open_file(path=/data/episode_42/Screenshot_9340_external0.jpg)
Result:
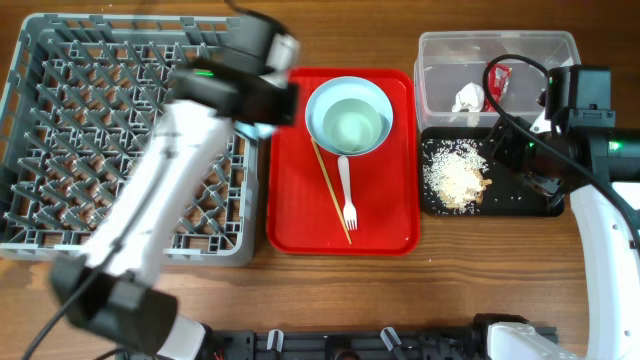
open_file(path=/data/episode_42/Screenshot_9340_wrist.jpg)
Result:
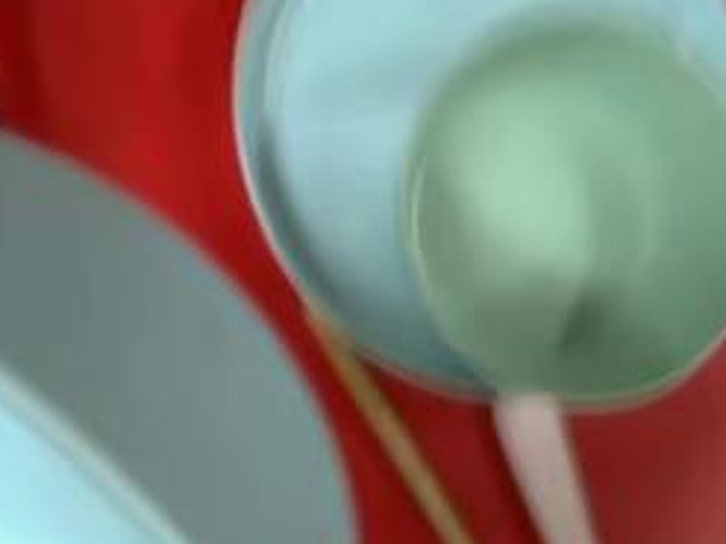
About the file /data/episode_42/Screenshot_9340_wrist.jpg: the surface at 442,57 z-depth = 323mm.
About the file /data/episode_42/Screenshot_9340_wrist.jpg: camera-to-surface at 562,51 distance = 326mm.
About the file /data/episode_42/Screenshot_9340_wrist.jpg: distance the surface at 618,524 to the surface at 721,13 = 180mm.
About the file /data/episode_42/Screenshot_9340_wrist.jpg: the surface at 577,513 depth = 325mm.
